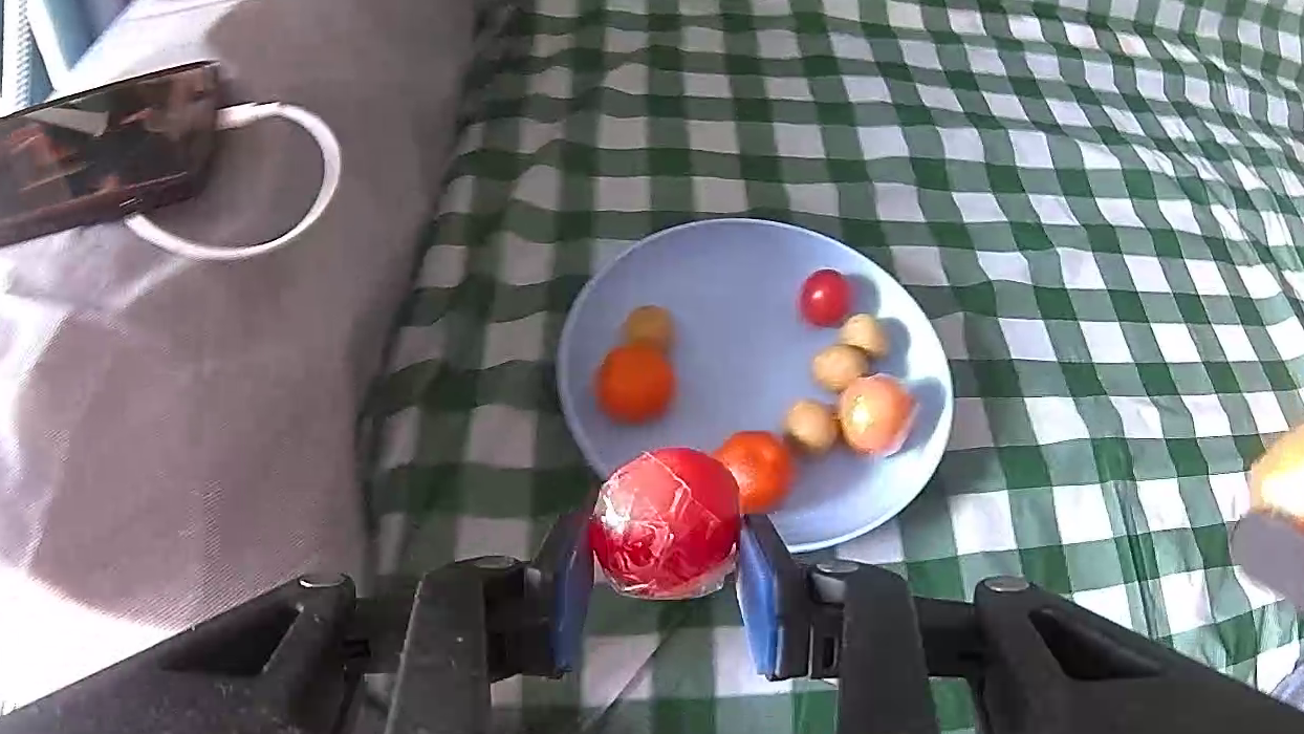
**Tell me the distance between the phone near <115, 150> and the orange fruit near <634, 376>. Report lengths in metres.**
About 0.251 m

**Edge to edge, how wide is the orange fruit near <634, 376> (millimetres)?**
About 38 mm

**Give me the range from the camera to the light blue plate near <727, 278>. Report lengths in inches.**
About 16.8 in

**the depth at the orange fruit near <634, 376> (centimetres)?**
About 36.4 cm

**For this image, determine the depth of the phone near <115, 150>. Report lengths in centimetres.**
About 24.1 cm

